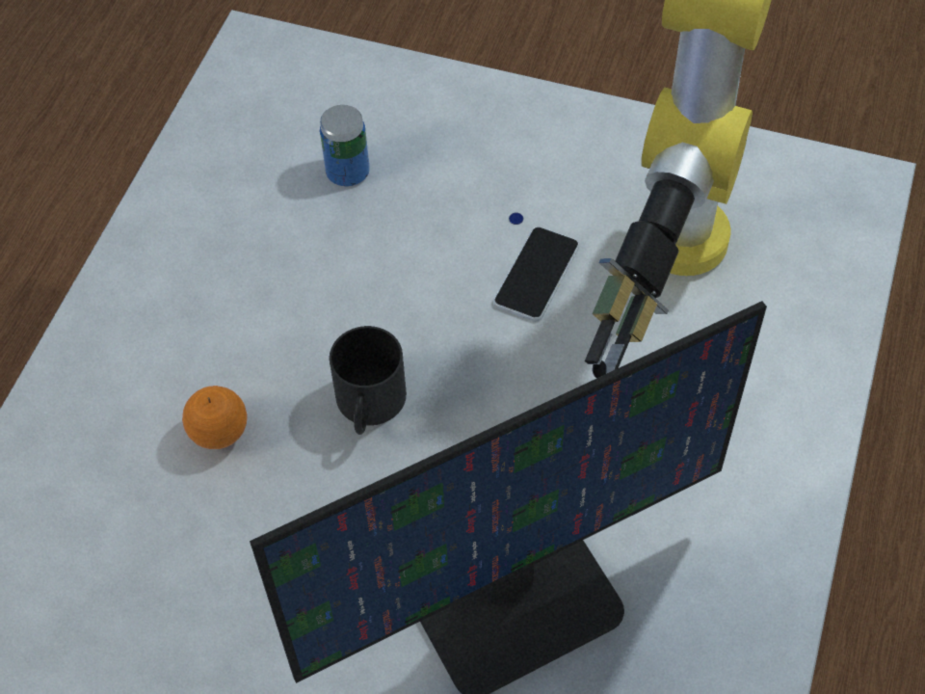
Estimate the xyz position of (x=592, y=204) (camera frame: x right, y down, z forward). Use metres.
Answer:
(0.182, -0.200, 2.035)

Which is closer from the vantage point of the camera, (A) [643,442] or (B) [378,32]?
(A) [643,442]

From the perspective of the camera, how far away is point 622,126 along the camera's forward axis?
2115mm

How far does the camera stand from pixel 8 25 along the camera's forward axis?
333.4cm

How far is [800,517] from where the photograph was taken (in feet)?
5.783

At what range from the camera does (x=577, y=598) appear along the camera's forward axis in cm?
169.9

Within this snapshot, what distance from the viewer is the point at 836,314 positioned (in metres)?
1.925

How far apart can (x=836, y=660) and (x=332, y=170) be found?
3.972 ft

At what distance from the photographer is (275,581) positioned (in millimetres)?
1352

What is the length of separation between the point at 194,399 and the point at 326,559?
487 millimetres

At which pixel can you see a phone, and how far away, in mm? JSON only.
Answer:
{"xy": [536, 274], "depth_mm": 1961}

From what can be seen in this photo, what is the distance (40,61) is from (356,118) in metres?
1.553

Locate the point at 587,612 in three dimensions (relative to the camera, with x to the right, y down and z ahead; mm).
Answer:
(146, 310, 1689)

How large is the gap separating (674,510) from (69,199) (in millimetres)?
1753

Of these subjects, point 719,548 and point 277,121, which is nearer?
point 719,548

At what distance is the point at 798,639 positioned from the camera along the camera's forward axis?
1676 mm

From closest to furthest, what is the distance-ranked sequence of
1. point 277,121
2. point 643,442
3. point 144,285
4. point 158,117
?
point 643,442, point 144,285, point 277,121, point 158,117

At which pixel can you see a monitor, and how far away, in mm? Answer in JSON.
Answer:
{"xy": [509, 520], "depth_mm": 1507}

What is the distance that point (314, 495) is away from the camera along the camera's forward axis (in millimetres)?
1790
